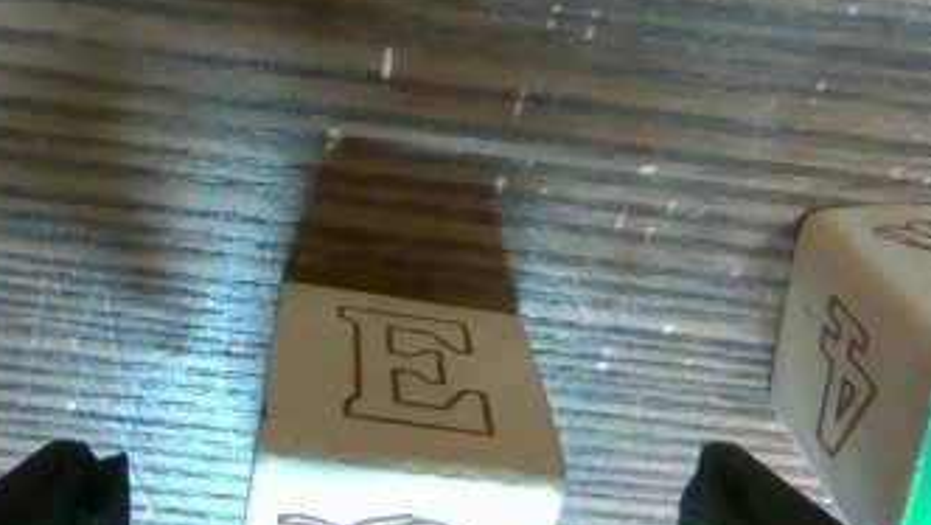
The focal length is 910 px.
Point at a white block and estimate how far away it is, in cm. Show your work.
Pixel: (408, 484)
Endpoints: (256, 467), (556, 512)
Span in the image = √((556 - 256)² + (512 - 467)²) = 303 px
Physical span ≈ 2.8 cm
Depth = focal length × physical span / span in the image = 910 × 2.8 / 303 = 8.4 cm
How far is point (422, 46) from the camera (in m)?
0.10
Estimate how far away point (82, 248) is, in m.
0.11
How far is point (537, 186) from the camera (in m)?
0.11
